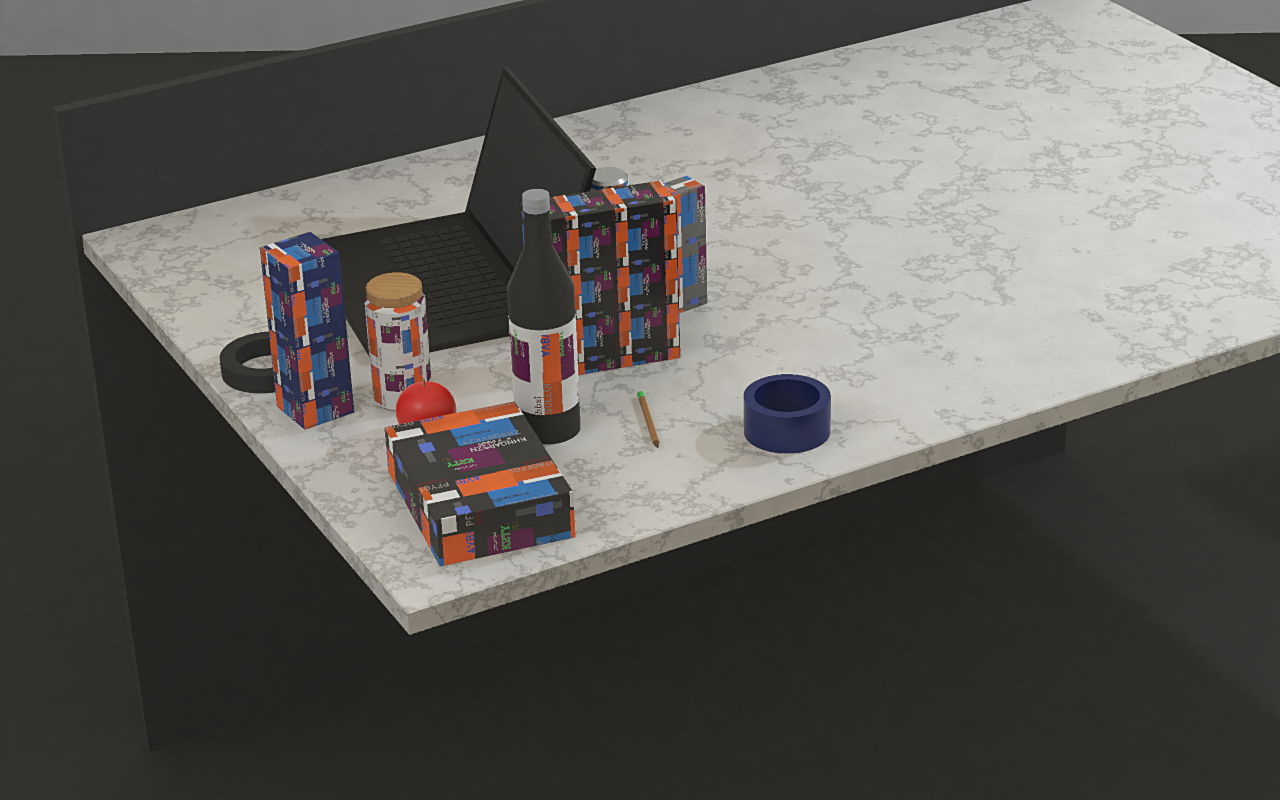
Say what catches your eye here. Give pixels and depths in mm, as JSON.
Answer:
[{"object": "pencil", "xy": [648, 418], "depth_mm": 3236}]

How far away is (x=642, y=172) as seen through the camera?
384.0cm

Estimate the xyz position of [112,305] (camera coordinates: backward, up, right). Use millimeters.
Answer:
(-3790, 129, -719)

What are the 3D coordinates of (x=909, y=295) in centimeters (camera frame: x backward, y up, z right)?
(-350.1, 13.2, 34.0)

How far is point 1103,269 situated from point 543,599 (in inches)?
48.11

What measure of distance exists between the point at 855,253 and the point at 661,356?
0.375 metres

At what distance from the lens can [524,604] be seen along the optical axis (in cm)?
437.3

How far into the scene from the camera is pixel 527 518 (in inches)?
118.04

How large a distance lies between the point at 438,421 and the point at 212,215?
76.4 cm

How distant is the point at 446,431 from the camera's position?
3.121 m

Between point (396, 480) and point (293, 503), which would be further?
point (293, 503)

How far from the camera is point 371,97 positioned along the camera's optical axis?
3.847m

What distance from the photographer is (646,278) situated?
3.309m

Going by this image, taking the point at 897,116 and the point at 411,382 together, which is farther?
the point at 897,116

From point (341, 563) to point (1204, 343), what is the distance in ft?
4.655

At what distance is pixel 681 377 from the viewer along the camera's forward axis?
10.941 feet

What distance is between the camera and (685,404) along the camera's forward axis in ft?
10.754

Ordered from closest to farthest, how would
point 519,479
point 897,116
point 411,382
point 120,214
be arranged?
point 519,479 → point 411,382 → point 120,214 → point 897,116
